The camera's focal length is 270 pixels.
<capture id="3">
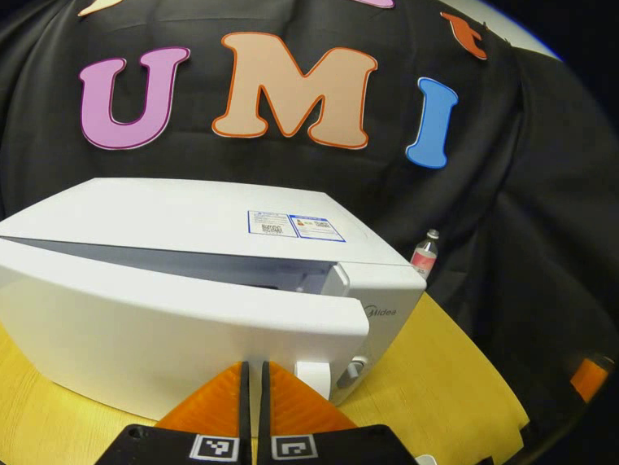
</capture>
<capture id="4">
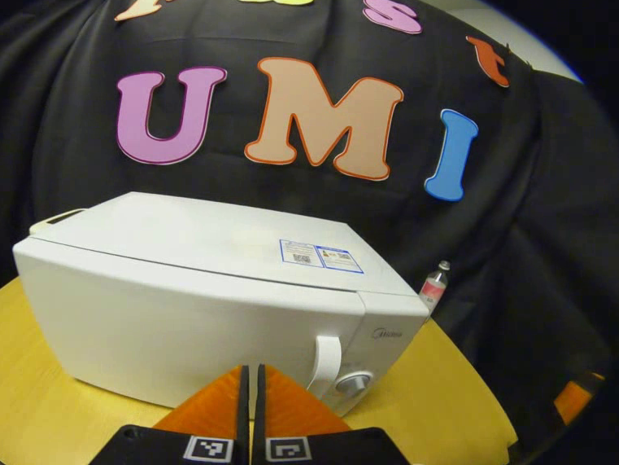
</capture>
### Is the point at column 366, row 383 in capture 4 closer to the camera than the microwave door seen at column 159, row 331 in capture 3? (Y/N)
N

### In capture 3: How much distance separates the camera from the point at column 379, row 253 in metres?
~0.21 meters

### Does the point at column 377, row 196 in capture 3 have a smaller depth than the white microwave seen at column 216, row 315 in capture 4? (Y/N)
N

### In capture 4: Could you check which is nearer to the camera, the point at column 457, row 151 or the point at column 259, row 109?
the point at column 259, row 109

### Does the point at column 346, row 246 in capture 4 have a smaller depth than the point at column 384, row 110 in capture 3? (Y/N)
Y

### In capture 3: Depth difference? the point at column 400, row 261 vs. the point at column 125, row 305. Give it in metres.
~0.10 meters

